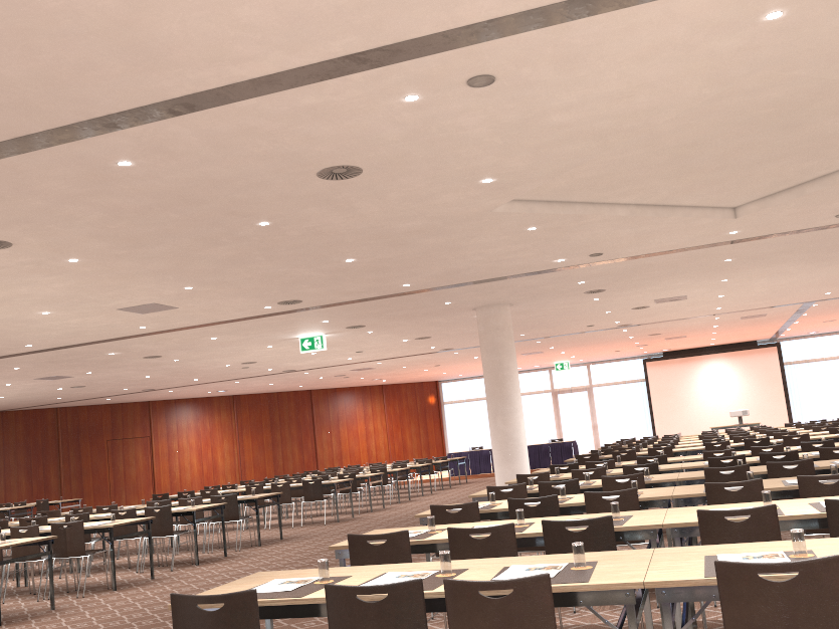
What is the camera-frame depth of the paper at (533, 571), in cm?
421.2
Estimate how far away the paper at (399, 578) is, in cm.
441.1
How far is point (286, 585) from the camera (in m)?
4.606
